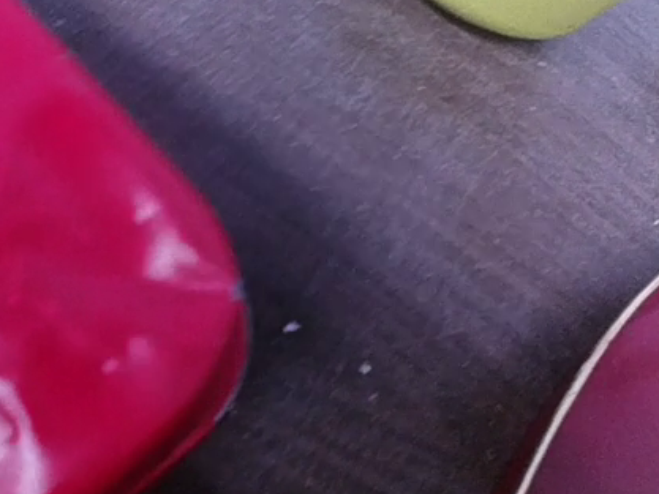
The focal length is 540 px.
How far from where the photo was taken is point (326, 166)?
0.511 ft

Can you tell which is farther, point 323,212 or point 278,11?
point 278,11

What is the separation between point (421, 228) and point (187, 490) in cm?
9.6

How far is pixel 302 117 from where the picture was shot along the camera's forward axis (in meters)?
0.161

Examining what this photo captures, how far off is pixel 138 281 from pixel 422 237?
106mm

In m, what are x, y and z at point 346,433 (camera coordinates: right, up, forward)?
(0.005, -0.046, 0.126)

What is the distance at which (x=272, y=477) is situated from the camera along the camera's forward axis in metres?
0.118

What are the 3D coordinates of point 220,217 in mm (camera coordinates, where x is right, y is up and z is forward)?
(-29, 8, 142)

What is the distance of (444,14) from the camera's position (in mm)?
199

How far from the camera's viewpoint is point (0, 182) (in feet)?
0.199

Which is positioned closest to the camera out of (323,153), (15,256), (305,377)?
(15,256)

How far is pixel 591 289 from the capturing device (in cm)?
16.2

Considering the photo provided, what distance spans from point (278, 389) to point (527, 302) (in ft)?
0.258

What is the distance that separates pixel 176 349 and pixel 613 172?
186 mm

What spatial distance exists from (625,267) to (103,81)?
0.184 metres

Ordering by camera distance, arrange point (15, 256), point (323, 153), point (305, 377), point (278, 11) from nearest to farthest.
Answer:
point (15, 256), point (305, 377), point (323, 153), point (278, 11)

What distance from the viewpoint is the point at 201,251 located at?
6.3 centimetres

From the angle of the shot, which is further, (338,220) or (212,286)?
(338,220)

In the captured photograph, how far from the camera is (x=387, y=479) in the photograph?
0.407ft

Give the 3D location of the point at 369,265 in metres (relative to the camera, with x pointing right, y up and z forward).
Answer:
(0.011, -0.005, 0.146)

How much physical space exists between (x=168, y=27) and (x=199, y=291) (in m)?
0.137

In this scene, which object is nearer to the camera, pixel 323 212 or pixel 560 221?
pixel 323 212

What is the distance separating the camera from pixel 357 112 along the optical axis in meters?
0.167
